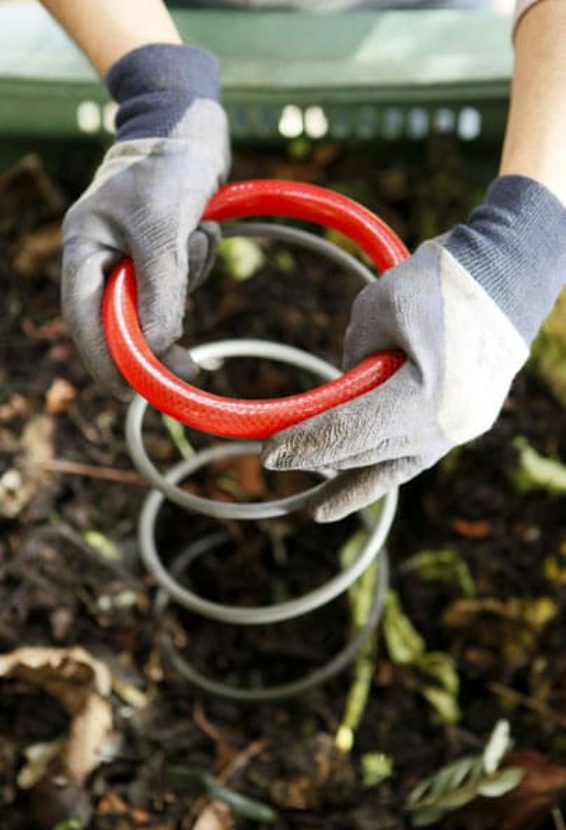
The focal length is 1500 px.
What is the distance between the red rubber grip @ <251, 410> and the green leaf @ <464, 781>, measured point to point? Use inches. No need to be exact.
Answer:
Estimated: 16 in.
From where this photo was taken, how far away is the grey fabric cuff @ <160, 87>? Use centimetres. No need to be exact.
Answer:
105 cm.
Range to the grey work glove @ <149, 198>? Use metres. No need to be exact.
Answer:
That's 1.00 m.
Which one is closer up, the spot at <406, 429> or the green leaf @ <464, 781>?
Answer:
The spot at <406, 429>, it seems.
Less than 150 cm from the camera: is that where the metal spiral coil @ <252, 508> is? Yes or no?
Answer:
yes
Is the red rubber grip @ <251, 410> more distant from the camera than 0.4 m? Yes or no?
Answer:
yes
